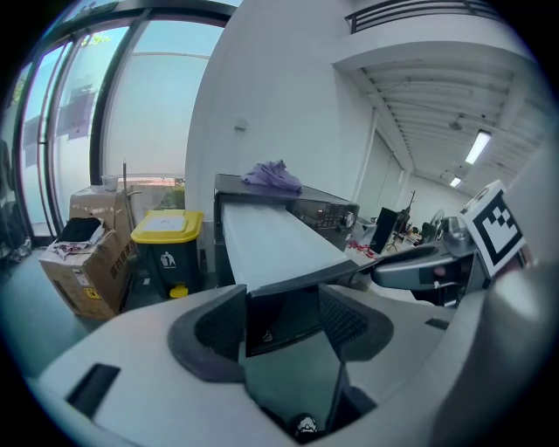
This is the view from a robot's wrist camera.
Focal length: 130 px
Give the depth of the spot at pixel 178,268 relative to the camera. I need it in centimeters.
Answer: 62.9 centimeters
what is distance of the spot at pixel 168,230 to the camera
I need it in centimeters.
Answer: 53.4 centimeters
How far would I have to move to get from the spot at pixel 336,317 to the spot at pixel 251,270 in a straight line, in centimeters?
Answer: 8.4 centimeters
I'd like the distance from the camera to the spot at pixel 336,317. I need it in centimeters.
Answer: 6.7 centimeters
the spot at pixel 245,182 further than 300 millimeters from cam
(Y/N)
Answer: Y
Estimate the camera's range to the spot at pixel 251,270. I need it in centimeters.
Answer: 12.0 centimeters
